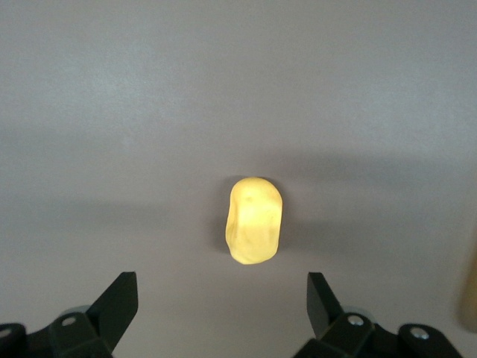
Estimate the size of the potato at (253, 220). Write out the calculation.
Actual size ≈ 9.1 cm
Opposite edges: (248, 264), (259, 177)
Size in pixels = √((259 − 248)² + (264 − 177)²) = 88 px
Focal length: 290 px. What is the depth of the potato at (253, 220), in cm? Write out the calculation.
Depth = focal length × actual size / size in pixels = 290 × 9.1 / 88 = 30.0 cm
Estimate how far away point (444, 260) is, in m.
0.34
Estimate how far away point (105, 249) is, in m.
0.35
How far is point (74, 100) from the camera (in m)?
0.32
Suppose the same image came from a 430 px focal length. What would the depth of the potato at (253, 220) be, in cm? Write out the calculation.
Depth = focal length × actual size / size in pixels = 430 × 9.1 / 88 = 44.5 cm
